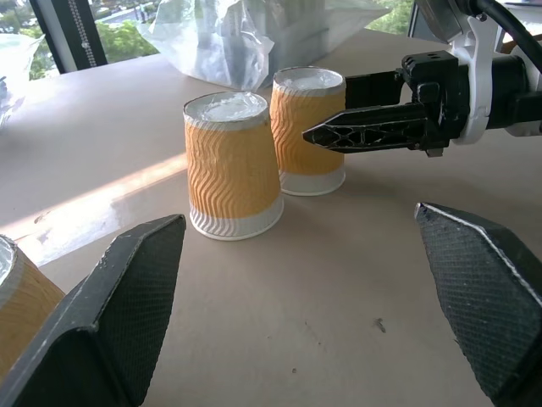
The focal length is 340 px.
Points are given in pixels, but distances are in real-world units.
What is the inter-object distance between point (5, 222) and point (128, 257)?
0.268 metres

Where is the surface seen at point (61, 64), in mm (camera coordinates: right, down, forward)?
(-536, -362, 837)

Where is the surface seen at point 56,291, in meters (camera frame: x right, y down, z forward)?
(-0.085, 0.034, 0.131)

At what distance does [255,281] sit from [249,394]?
6.7 cm

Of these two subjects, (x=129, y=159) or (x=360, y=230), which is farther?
(x=129, y=159)

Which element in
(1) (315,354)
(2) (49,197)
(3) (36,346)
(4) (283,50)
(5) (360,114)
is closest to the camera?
(3) (36,346)

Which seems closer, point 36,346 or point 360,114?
point 36,346

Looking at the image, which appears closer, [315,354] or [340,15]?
[315,354]

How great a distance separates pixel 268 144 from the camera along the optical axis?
8.93 inches

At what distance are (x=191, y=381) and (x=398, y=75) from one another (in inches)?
9.56

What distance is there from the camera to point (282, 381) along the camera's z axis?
15.8 centimetres

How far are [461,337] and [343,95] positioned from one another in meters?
0.200

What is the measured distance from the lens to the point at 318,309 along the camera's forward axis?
18.9cm

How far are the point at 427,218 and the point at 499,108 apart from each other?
156 millimetres

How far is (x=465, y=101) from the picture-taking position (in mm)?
200

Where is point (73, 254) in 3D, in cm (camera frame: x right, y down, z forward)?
(-13.9, 3.4, 23.1)

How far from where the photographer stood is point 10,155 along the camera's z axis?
0.355 metres

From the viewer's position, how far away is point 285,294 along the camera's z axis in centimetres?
19.8

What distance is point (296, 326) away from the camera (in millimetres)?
181

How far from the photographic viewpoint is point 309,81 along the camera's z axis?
24.4cm

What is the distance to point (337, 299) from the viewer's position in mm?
194

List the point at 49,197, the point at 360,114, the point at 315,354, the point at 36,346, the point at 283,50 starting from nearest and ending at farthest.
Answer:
the point at 36,346 → the point at 315,354 → the point at 360,114 → the point at 49,197 → the point at 283,50

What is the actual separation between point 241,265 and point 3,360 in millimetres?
129
